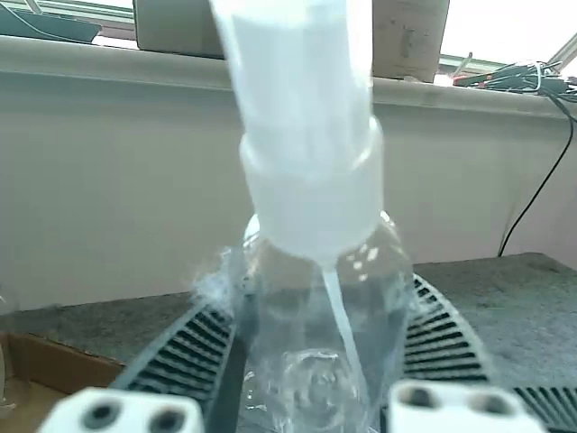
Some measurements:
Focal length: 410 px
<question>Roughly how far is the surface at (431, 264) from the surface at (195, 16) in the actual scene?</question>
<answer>43.6cm</answer>
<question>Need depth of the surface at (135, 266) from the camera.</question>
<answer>45.4cm</answer>
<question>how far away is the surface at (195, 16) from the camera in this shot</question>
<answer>38.6cm</answer>
